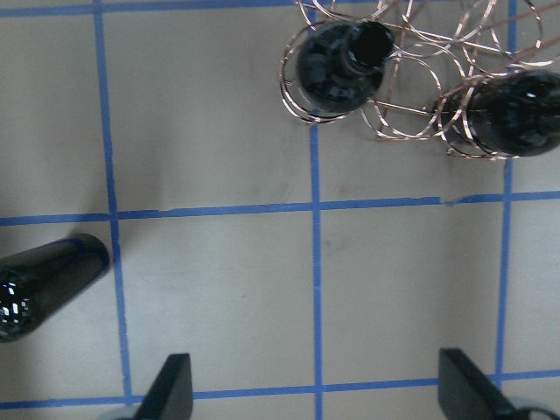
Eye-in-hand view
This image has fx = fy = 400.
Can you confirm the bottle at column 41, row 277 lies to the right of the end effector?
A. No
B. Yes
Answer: A
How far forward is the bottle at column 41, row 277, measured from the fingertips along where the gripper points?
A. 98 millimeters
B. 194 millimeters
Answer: B
